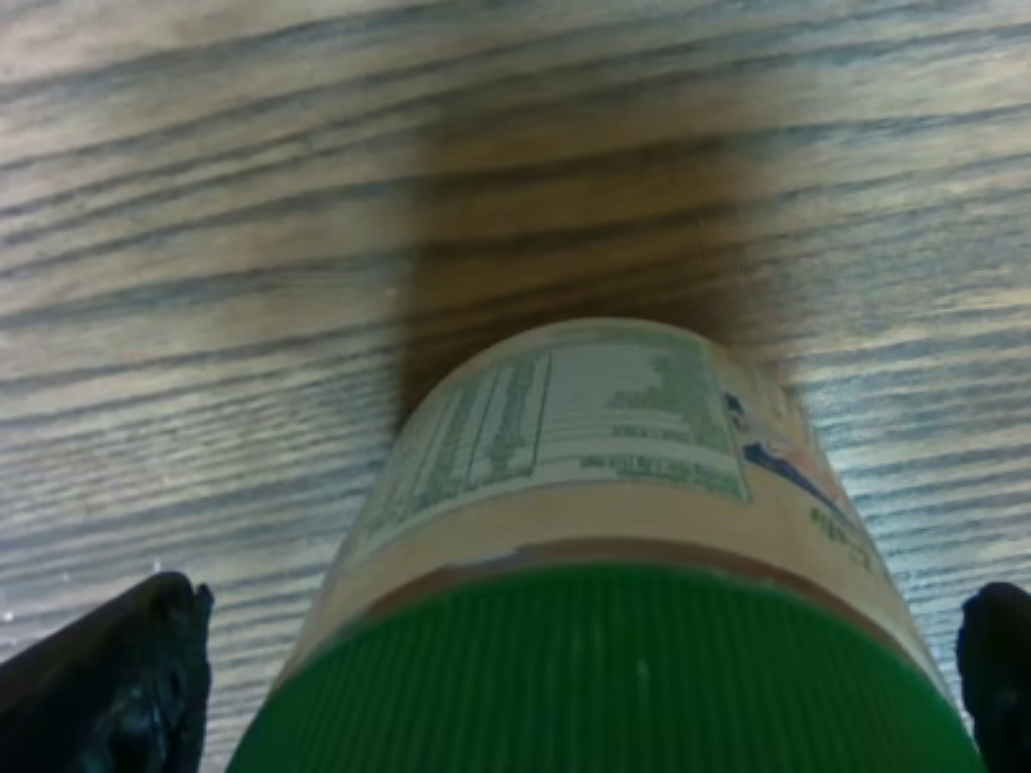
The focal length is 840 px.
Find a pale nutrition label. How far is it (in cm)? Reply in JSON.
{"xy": [594, 408], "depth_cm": 8.9}
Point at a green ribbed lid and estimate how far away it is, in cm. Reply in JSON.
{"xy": [576, 671], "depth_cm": 5.7}
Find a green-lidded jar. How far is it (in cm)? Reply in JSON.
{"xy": [609, 614], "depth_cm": 6.1}
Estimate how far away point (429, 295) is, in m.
0.12
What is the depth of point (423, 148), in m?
0.11
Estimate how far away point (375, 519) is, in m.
0.09
